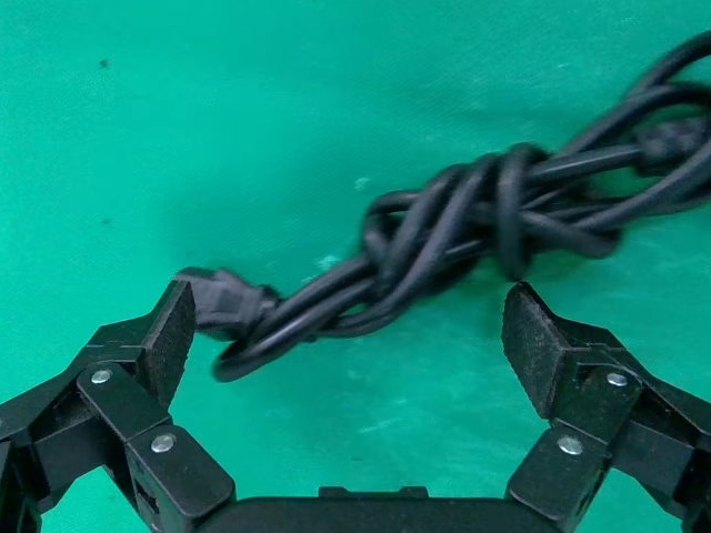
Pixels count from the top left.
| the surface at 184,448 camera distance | 3.3 inches. |
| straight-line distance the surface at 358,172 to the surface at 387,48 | 1.6 inches. |
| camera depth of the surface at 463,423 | 7.1 inches. |
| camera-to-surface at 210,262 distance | 6.9 inches. |
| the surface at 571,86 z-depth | 6.1 inches. |
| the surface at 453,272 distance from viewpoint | 6.0 inches. |
